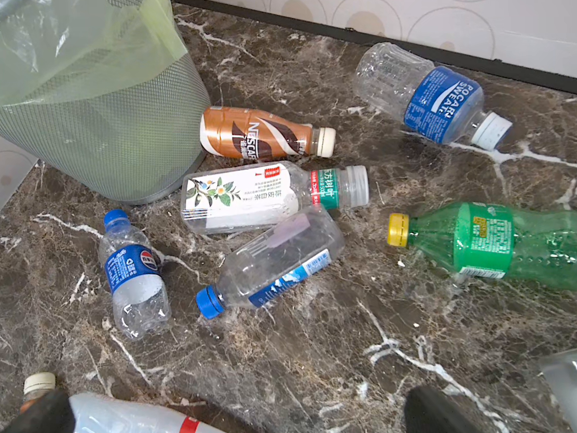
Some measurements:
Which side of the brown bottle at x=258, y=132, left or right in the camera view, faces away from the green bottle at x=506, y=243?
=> Left.
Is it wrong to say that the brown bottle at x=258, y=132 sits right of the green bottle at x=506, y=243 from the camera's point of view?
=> Yes.
